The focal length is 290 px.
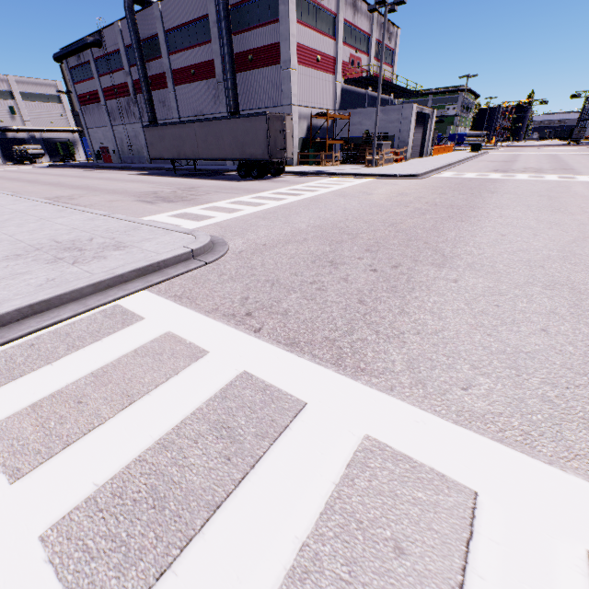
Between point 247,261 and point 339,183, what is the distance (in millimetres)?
13178

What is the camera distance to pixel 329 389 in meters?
2.94

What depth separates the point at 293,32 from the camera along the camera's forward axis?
928 inches

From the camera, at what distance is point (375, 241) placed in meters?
7.21

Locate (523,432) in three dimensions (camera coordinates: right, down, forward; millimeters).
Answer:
(1908, 1148, 2457)

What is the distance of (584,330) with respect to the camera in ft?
12.1

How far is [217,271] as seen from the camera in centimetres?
581

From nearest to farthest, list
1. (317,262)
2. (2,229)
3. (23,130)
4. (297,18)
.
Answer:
1. (317,262)
2. (2,229)
3. (297,18)
4. (23,130)

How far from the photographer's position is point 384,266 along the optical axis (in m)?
5.77

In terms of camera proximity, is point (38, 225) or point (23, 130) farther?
point (23, 130)

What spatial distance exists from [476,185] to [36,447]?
60.7 feet

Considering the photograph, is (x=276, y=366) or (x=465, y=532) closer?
(x=465, y=532)

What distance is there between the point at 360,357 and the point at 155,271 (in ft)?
14.0

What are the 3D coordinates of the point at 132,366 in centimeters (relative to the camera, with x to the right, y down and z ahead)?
(-183, 82, 333)

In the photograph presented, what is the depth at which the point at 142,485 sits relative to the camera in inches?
84.9

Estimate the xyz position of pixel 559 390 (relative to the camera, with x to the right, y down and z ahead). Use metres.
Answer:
(2.55, 0.93, 2.84)

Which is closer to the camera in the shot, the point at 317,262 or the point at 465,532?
the point at 465,532

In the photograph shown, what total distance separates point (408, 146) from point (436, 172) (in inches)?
384

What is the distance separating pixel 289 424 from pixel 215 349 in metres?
1.43

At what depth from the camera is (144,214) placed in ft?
35.7

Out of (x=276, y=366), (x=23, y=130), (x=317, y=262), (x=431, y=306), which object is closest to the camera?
(x=276, y=366)

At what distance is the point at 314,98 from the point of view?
28.1 metres

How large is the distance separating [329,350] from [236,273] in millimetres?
2851
